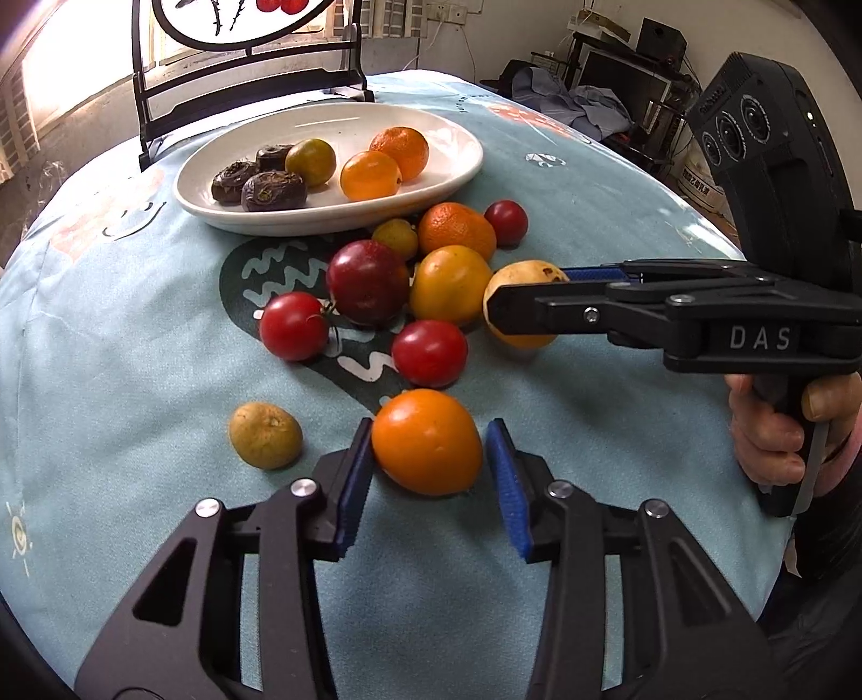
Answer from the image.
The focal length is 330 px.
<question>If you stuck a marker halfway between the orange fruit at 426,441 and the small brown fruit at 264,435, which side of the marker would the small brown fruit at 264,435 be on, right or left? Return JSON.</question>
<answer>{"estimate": "left"}</answer>
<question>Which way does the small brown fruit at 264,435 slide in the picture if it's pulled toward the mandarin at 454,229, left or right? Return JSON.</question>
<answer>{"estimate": "right"}</answer>
